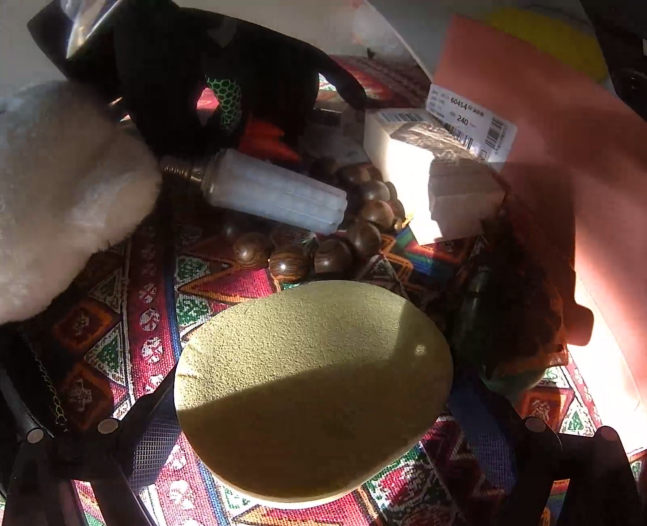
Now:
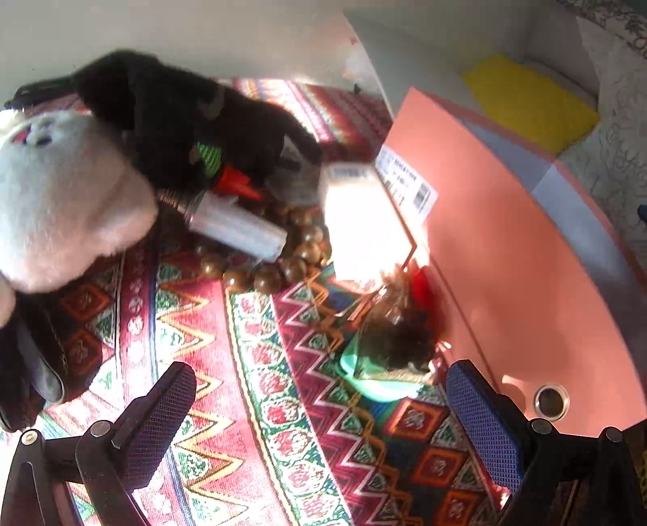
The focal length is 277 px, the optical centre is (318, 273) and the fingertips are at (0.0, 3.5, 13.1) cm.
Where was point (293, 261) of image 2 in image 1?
[363, 227]
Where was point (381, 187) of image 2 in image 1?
[443, 130]
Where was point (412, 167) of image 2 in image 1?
[475, 102]
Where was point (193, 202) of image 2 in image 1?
[212, 164]
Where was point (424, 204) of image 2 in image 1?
[501, 141]
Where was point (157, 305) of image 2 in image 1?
[179, 317]
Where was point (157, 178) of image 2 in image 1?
[158, 142]
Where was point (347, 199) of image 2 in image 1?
[411, 143]
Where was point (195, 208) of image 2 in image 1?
[215, 171]
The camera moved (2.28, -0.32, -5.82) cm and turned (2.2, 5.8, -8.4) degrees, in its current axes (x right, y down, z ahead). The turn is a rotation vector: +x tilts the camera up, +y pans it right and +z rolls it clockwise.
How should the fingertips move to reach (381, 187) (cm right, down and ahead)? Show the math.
Match in image 1: (443, 130)
Lens distortion: too large to triangulate
Estimated depth ≈ 23.9 cm
Right of the camera ≈ 5.7 cm
Down from the camera ≈ -7.7 cm
From the fingertips = (right, down, depth) - fingertips = (5.7, -7.7, 23.9) - (0.0, 3.5, 13.1) = (5.7, -11.2, 10.8) cm
Is that point where the fingertips would close? no
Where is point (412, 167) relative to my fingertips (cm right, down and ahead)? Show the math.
Match in image 1: (475, 102)
Lens distortion: too large to triangulate
Estimated depth ≈ 21.2 cm
Right of the camera ≈ 7.9 cm
Down from the camera ≈ -8.9 cm
From the fingertips = (right, down, depth) - fingertips = (7.9, -8.9, 21.2) - (0.0, 3.5, 13.1) = (7.9, -12.4, 8.1) cm
Is that point where the fingertips would close? no
